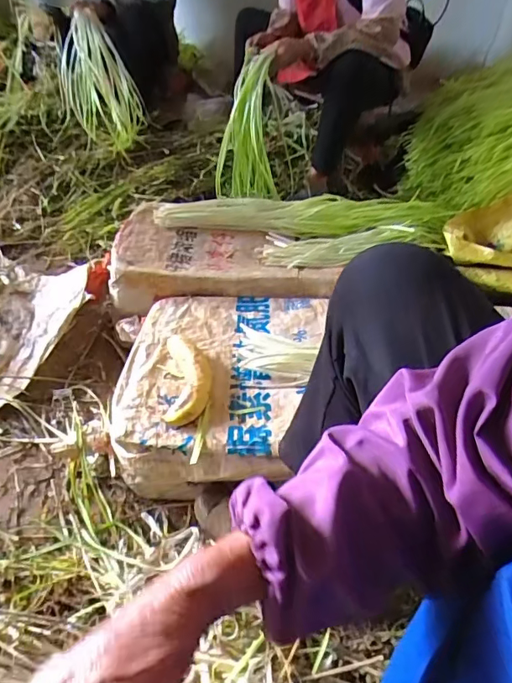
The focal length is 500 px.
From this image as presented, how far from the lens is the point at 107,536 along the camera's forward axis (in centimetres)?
72.3

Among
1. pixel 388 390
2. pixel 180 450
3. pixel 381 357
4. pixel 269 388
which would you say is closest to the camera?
pixel 388 390

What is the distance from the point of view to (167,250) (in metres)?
1.039

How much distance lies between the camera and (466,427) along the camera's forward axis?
28.9 cm

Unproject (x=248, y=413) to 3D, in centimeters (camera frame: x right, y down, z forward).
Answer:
(-1.2, 10.6, 73.3)

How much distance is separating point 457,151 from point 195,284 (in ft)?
2.806

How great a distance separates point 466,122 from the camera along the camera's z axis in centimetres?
135.0

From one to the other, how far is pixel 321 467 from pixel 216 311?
61.7cm

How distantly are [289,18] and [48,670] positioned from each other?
1.536 meters

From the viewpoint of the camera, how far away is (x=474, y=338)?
0.353m

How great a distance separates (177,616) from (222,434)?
0.448 meters

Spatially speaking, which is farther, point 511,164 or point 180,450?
point 511,164

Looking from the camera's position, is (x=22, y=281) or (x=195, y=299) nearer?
(x=195, y=299)

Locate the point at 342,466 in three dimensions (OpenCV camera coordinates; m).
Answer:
(0.055, 0.079, 0.313)

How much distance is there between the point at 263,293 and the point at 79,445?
1.403 feet

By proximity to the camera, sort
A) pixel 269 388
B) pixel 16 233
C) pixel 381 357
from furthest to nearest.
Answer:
pixel 16 233 > pixel 269 388 > pixel 381 357

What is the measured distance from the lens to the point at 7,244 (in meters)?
1.379

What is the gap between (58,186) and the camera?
5.227 feet

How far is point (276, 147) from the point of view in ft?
5.163

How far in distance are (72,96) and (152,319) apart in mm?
1481

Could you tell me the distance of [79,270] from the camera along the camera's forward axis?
99.9cm

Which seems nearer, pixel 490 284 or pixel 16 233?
pixel 490 284

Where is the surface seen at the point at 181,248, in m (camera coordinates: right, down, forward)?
(-0.159, -0.199, 1.063)
